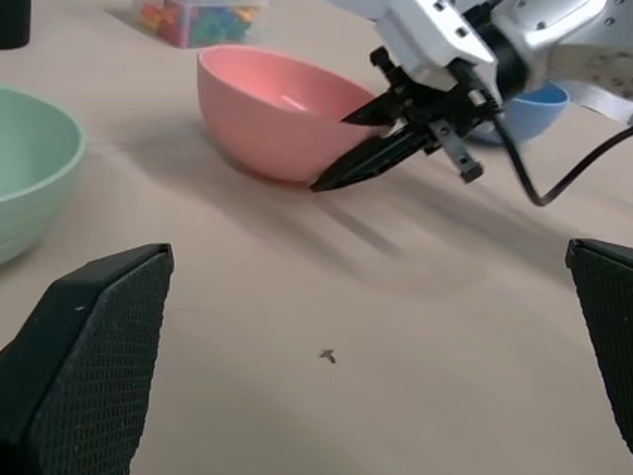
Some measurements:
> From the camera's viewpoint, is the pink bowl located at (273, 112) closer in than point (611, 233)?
yes
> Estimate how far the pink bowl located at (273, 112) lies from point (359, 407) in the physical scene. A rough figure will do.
7 inches
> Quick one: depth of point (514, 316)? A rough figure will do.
12 inches
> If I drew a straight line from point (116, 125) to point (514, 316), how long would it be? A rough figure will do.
12 inches
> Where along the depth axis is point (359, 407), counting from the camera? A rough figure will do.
10 inches
